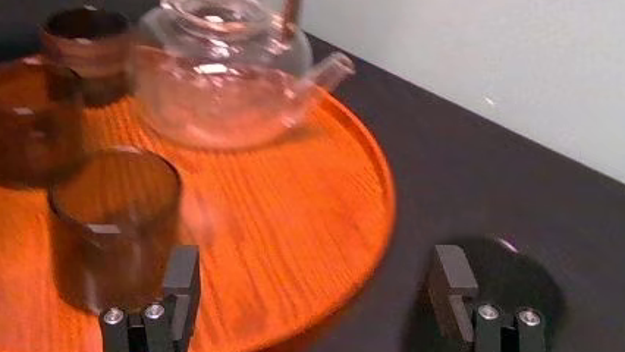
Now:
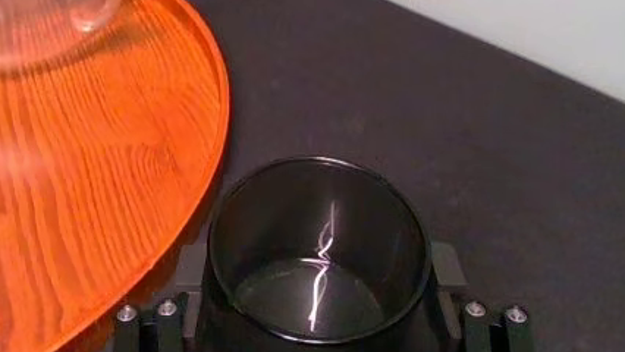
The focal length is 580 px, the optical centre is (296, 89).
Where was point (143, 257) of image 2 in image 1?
[344, 283]
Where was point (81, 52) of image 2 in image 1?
[275, 140]
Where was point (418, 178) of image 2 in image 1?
[533, 255]
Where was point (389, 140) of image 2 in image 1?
[508, 226]
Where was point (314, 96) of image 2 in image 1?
[447, 189]
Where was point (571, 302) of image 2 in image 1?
out of view
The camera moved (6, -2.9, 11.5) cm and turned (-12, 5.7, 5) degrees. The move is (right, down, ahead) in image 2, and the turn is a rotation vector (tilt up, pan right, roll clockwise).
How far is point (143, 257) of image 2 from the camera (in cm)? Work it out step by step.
Match in image 1: (344, 283)
Lens distortion: small
Without the rotation = (344, 283) rotated by (12, -5.7, -5) degrees = (296, 152)
Disparity in x = 296 - 143 = 153 px
Pixels from centre = 296 - 296 = 0 px
Depth = (focal length * move right - pixels from centre * move ahead) / disparity = (580 * 6 - 0 * 11.5) / 153 = (3480 - 0) / 153 = 3480 / 153 = 22.7 cm
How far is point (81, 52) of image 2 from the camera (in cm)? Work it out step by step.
Match in image 1: (275, 140)
Lens distortion: small
Without the rotation = (275, 140) rotated by (12, -5.7, -5) degrees = (216, 22)
Disparity in x = 216 - 81 = 135 px
Pixels from centre = 216 - 296 = -80 px
Depth = (focal length * move right - pixels from centre * move ahead) / disparity = (580 * 6 - (-80) * 11.5) / 135 = (3480 - (-920)) / 135 = 4400 / 135 = 32.6 cm
